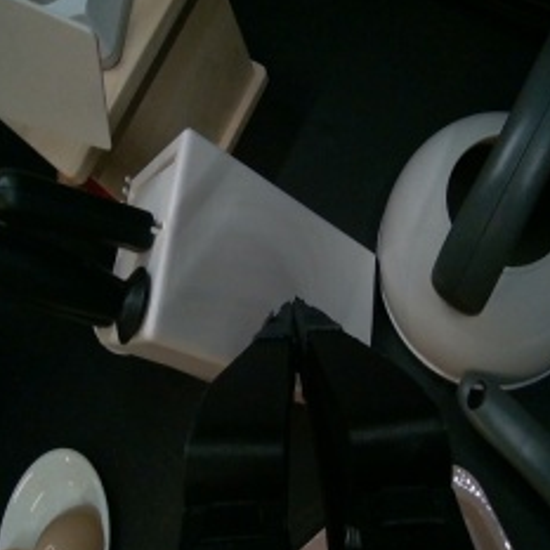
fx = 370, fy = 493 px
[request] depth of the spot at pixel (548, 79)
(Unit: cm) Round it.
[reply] 13 cm
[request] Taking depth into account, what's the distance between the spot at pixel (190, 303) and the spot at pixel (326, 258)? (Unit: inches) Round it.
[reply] 3 in
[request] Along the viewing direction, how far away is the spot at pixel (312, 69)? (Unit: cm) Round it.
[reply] 31 cm
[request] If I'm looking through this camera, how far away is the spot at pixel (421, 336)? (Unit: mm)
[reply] 210 mm
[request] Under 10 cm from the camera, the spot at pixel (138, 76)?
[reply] No
